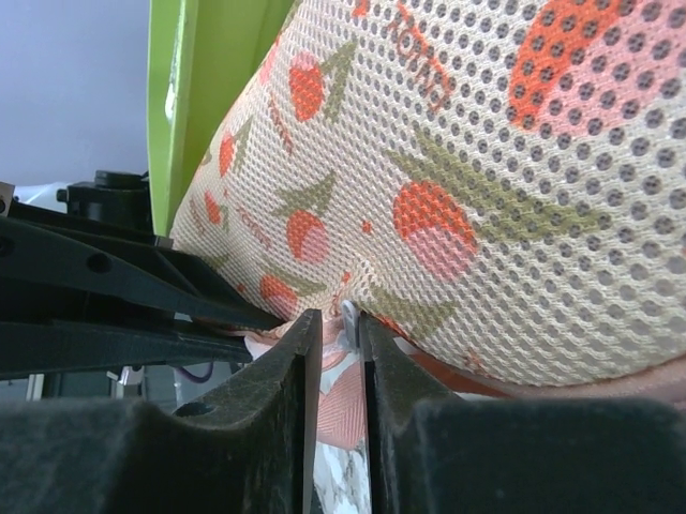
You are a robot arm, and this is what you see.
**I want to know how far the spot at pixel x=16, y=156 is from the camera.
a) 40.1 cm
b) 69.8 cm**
b

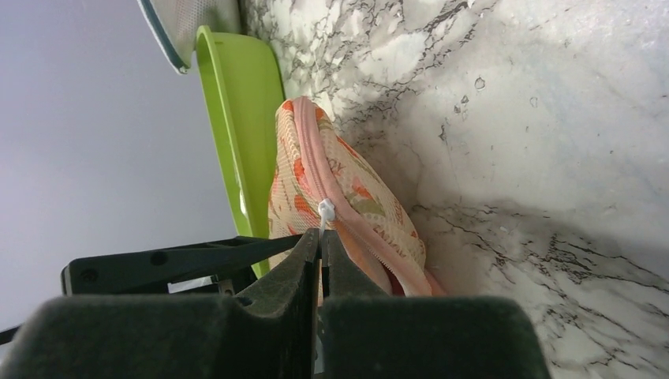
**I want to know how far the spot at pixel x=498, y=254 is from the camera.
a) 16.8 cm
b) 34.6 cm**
a

